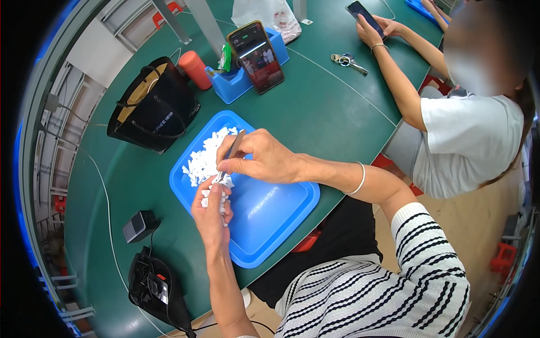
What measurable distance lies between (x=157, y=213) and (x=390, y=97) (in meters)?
0.681

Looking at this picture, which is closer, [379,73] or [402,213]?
[402,213]

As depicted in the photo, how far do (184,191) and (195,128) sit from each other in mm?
164

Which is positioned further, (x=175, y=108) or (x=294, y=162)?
(x=175, y=108)

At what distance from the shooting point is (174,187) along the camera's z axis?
343 mm

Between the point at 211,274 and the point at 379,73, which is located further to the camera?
the point at 379,73

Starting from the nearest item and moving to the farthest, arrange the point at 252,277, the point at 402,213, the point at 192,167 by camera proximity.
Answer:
1. the point at 402,213
2. the point at 252,277
3. the point at 192,167

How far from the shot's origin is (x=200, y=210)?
0.265 m

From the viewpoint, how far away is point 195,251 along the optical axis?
34.5cm

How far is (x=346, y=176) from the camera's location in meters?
0.263

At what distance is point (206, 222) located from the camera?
256 millimetres

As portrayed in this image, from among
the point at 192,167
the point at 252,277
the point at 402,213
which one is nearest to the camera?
the point at 402,213

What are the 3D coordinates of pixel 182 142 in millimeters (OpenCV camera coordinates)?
(-257, -65, 402)

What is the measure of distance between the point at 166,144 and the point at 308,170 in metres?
0.372

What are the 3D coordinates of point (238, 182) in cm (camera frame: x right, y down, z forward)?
(-8.5, 3.2, 35.1)

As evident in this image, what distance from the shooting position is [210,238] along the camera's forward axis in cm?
25.1

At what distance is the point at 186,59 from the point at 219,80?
10.6cm

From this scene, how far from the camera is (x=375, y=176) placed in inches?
10.72

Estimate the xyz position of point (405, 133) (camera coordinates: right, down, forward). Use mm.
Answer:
(427, -114, 468)

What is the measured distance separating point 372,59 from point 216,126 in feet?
1.514

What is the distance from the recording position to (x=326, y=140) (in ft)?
1.153

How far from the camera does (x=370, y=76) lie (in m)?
0.365

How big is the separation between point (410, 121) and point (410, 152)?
0.239 m
